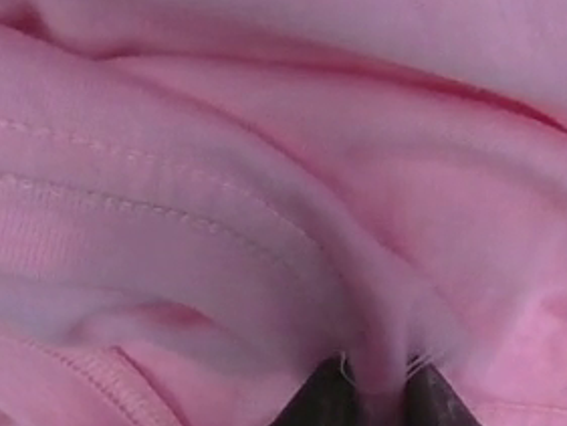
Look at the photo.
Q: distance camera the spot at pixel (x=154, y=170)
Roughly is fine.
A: ~12 centimetres
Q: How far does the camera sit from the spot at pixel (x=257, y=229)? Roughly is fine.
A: ~13 centimetres
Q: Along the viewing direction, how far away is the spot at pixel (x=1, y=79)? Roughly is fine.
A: ~12 centimetres
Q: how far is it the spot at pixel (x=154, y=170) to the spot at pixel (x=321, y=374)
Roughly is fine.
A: ~4 centimetres
